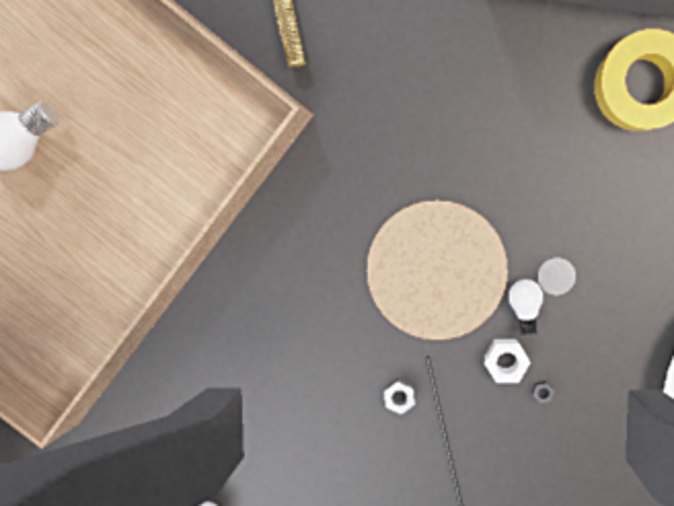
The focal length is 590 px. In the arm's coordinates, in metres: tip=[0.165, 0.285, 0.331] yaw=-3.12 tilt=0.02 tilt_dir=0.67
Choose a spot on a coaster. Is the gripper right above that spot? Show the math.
Coaster: at (436, 270)
Where the gripper would land: (441, 277)
Gap right in the picture ≈ -0.004 m
Gap up in the picture ≈ 0.004 m
Picture right, in the arm's axes = (cos(yaw), sin(yaw)) = (cos(-3.12), sin(-3.12)) = (-1.000, -0.022)
Picture up, in the arm's axes = (-sin(yaw), cos(yaw)) = (0.022, -1.000)
Move = gap right × picture right + gap up × picture up = -0.004 × (-1.000, -0.022) + 0.004 × (0.022, -1.000) = (0.004, -0.004) m
Goal = tip + move = (0.165, 0.285) + (0.004, -0.004) = (0.169, 0.281) m
Distance to move = √(0.004² + (-0.004)²) = 0.006 m
Lined up (within 0.02 m)? 0.006 < 0.02, so yes
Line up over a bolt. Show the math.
Bolt: at (282, 1)
Where the gripper would land: (441, 277)
Gap right in the picture ≈ -0.102 m
Gap up in the picture ≈ 0.179 m
Picture right, in the arm's axes = (cos(yaw), sin(yaw)) = (cos(-3.12), sin(-3.12)) = (-1.000, -0.022)
Picture up, in the arm's axes = (-sin(yaw), cos(yaw)) = (0.022, -1.000)
Move = gap right × picture right + gap up × picture up = -0.102 × (-1.000, -0.022) + 0.179 × (0.022, -1.000) = (0.106, -0.177) m
Goal = tip + move = (0.165, 0.285) + (0.106, -0.177) = (0.271, 0.108) m
Distance to move = √(0.106² + (-0.177)²) = 0.206 m
Already lined up (within 0.02 m)? 0.206 ≥ 0.02, so no
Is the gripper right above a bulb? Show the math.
Bulb: at (527, 305)
Where the gripper would land: (441, 277)
Gap right in the picture ≈ 0.056 m
Gap up in the picture ≈ -0.016 m
Picture right, in the arm's axes = (cos(yaw), sin(yaw)) = (cos(-3.12), sin(-3.12)) = (-1.000, -0.022)
Picture up, in the arm's axes = (-sin(yaw), cos(yaw)) = (0.022, -1.000)
Move = gap right × picture right + gap up × picture up = 0.056 × (-1.000, -0.022) + (-0.016) × (0.022, -1.000) = (-0.056, 0.015) m
Goal = tip + move = (0.165, 0.285) + (-0.056, 0.015) = (0.109, 0.300) m
Distance to move = √((-0.056)² + 0.015²) = 0.058 m
Lined up (within 0.02 m)? 0.058 ≥ 0.02, so no
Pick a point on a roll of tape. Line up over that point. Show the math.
Roll of tape: at (672, 70)
Where the gripper would land: (441, 277)
Gap right in the picture ≈ 0.145 m
Gap up in the picture ≈ 0.134 m
Picture right, in the arm's axes = (cos(yaw), sin(yaw)) = (cos(-3.12), sin(-3.12)) = (-1.000, -0.022)
Picture up, in the arm's axes = (-sin(yaw), cos(yaw)) = (0.022, -1.000)
Move = gap right × picture right + gap up × picture up = 0.145 × (-1.000, -0.022) + 0.134 × (0.022, -1.000) = (-0.142, -0.137) m
Goal = tip + move = (0.165, 0.285) + (-0.142, -0.137) = (0.023, 0.148) m
Distance to move = √((-0.142)² + (-0.137)²) = 0.197 m
Already lined up (within 0.02 m)? 0.197 ≥ 0.02, so no
